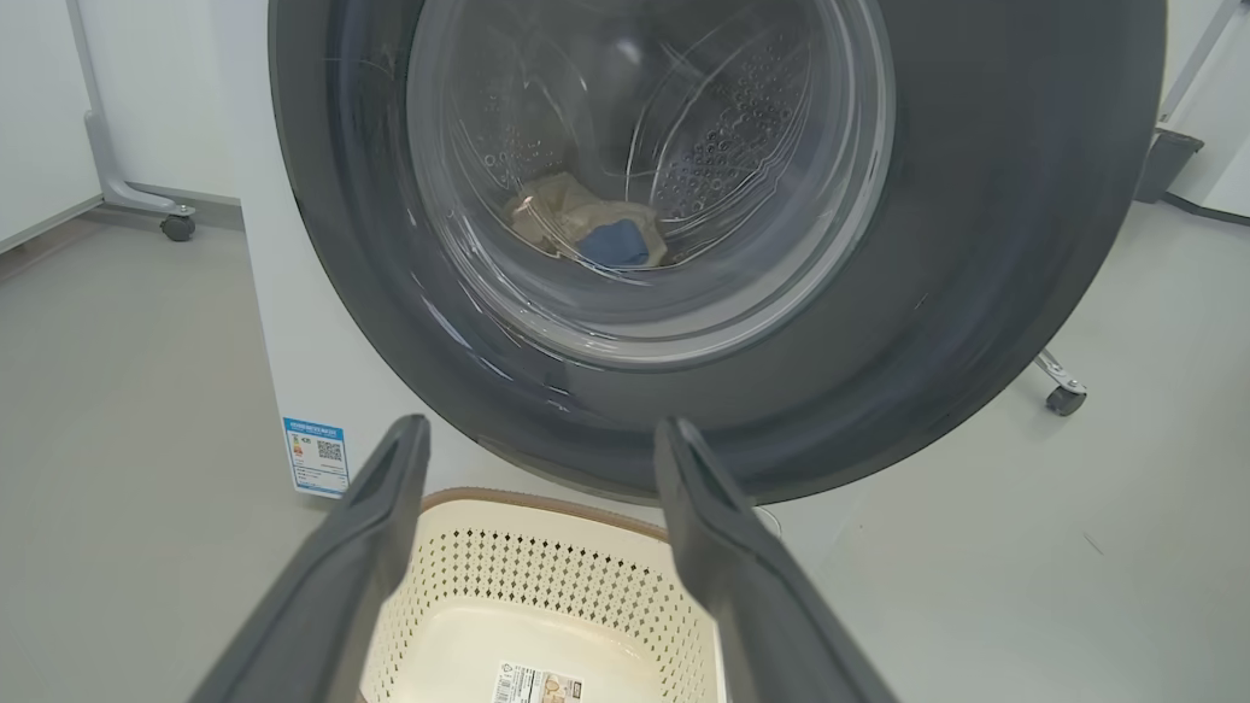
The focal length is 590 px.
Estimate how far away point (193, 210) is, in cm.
122.4
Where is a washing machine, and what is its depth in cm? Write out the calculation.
Position in the image: (823, 163)
Endpoints: (246, 223), (1119, 223)
Size in the image = 1119 − 246 = 873 px
Physical size ≈ 54.7 cm
Distance = focal length × physical size ÷ size in the image = 590 × 54.7 ÷ 873 = 37.0 cm
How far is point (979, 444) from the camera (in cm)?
91.8
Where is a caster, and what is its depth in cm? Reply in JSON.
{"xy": [175, 226], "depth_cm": 119.4}
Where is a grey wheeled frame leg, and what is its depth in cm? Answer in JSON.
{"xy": [1069, 394], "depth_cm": 100.1}
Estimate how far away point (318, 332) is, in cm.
53.1
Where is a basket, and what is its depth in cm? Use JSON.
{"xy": [545, 672], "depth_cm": 54.5}
